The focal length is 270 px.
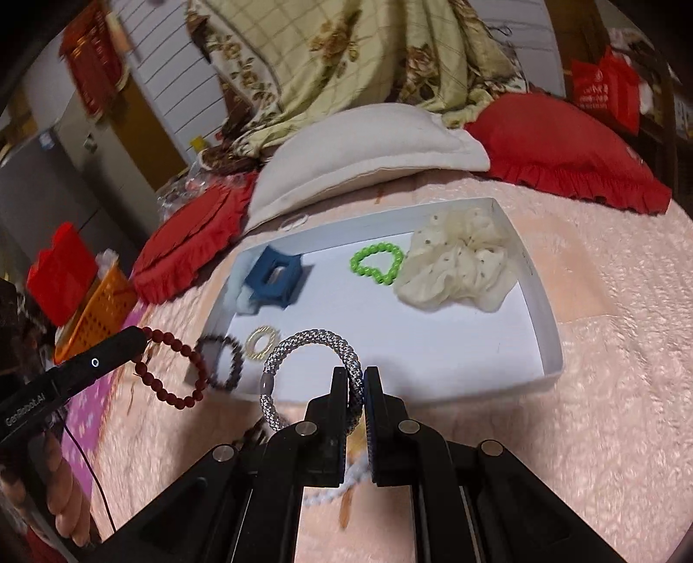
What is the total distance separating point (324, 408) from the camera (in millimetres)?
90

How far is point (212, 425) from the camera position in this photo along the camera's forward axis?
0.230 meters

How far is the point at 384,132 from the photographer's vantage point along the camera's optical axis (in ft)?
1.058

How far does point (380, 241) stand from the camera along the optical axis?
0.310 meters

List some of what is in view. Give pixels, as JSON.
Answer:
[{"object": "orange basket", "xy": [97, 316]}, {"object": "silver woven bracelet", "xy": [312, 338]}]

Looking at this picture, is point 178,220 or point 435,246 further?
point 178,220

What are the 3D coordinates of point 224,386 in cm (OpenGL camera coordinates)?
(-13.1, -8.3, -25.0)

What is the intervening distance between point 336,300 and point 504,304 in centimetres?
16.2

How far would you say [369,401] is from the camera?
9.8cm

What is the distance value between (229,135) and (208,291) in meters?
0.825

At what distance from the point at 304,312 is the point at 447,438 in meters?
0.186

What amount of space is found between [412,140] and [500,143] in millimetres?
148

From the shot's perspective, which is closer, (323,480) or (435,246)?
(323,480)

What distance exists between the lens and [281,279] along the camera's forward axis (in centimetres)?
28.4

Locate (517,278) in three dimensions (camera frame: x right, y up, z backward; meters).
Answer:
(0.153, 0.027, -0.207)

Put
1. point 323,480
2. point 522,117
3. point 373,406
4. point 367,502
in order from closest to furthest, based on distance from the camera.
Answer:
1. point 323,480
2. point 373,406
3. point 367,502
4. point 522,117

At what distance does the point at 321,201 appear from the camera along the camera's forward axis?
0.432 metres

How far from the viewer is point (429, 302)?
0.699 ft
